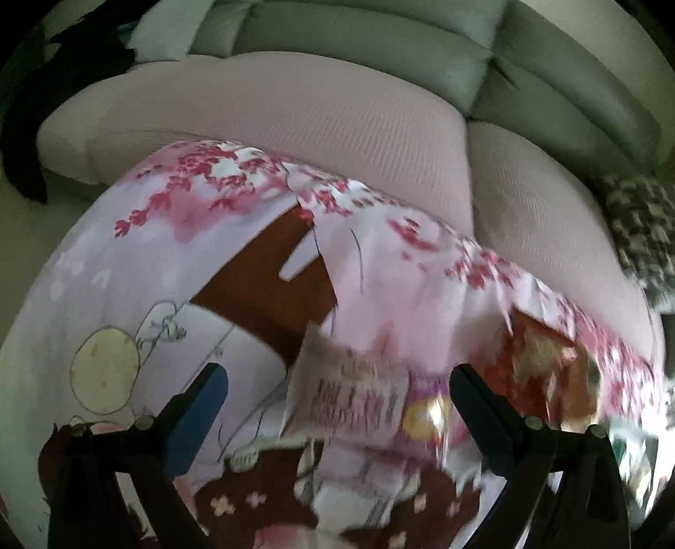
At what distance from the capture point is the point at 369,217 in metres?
0.23

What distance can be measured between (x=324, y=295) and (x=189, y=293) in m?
0.09

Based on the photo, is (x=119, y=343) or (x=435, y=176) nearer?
(x=119, y=343)

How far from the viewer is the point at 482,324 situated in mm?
197

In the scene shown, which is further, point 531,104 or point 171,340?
point 531,104

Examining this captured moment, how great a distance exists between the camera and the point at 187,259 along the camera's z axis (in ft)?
0.58

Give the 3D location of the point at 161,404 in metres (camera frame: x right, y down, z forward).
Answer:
(-0.107, 0.077, 0.122)

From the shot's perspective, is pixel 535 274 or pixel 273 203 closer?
pixel 273 203

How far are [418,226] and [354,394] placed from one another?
17.7 centimetres

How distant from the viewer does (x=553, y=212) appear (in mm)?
345

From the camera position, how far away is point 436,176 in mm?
335

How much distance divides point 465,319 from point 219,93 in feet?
1.71

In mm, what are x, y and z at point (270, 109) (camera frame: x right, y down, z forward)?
(-103, -257, 353)

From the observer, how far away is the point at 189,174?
0.23 metres

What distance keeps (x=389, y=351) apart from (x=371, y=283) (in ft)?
0.17

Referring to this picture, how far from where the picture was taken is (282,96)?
1.260ft

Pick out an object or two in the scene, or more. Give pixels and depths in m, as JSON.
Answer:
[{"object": "pink swiss-roll packet", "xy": [351, 394], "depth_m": 0.123}]

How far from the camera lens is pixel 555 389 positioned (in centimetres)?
13.1
